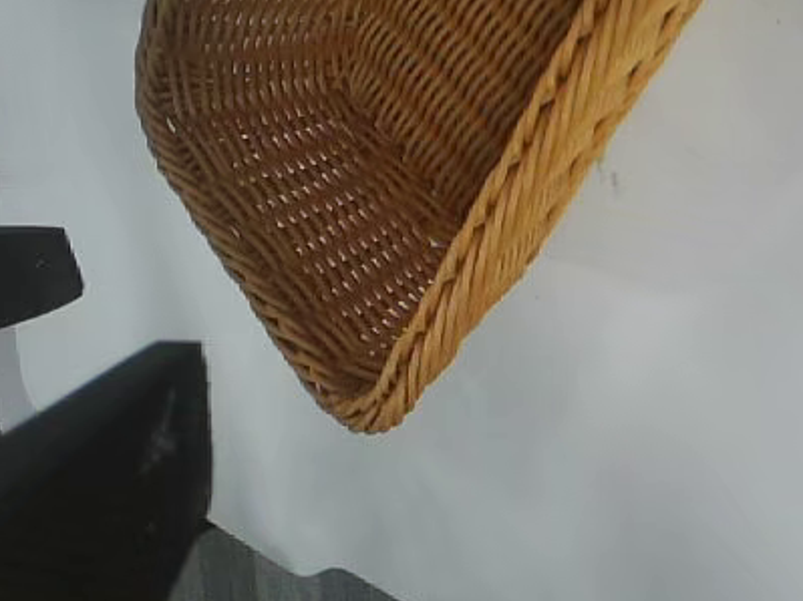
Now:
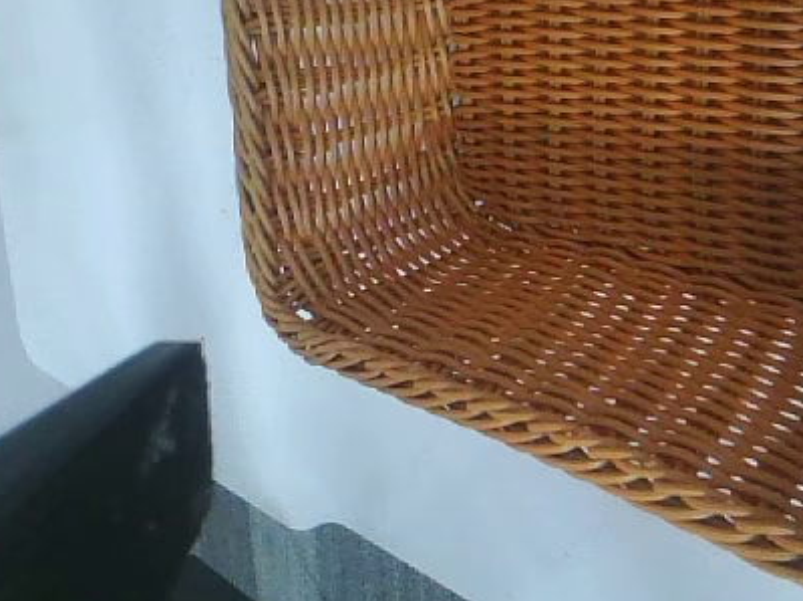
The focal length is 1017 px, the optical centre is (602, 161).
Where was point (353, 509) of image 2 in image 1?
[352, 550]
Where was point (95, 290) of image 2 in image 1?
[97, 332]
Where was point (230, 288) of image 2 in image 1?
[229, 328]
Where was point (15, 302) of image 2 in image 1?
[17, 346]
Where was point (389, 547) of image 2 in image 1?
[389, 586]
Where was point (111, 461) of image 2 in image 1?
on the gripper
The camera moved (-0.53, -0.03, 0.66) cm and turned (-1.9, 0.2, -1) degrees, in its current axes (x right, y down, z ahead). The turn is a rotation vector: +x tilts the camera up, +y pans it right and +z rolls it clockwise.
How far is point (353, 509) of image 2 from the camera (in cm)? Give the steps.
Match in image 1: (352, 550)
Lens distortion: small
Corrected for the turn = (352, 550) rotated by (1.9, -0.2, 1) degrees = (345, 508)
Parallax in x = 345 - 353 = -8 px, too small to triangulate
Depth: about 53.1 cm
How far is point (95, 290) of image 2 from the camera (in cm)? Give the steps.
Match in image 1: (97, 332)
Lens distortion: small
Corrected for the turn = (97, 332) rotated by (1.9, -0.2, 1) degrees = (92, 289)
Parallax in x = 92 - 95 = -3 px, too small to triangulate
Depth: about 68.0 cm
